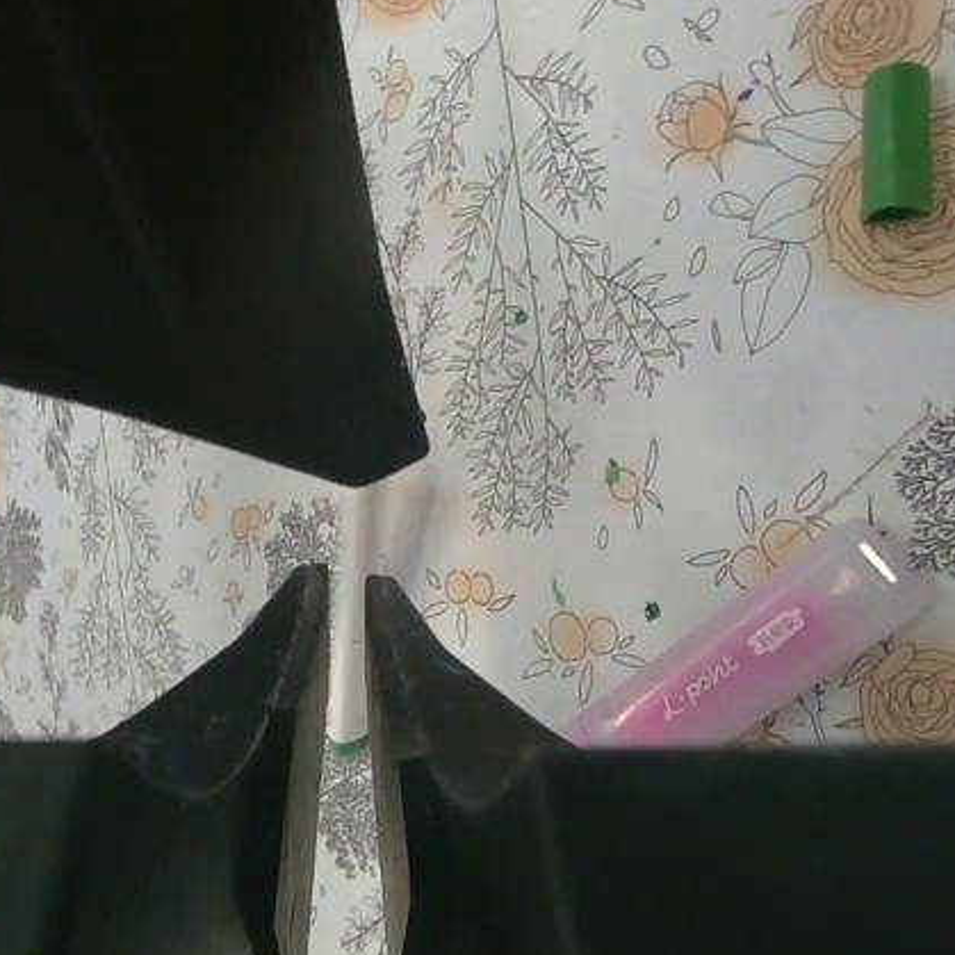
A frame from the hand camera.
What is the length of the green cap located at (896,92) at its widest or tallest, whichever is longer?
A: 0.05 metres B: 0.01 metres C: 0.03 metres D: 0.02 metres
C: 0.03 metres
